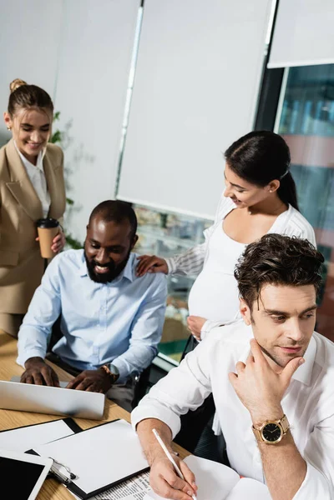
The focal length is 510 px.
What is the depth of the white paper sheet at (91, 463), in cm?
121.3
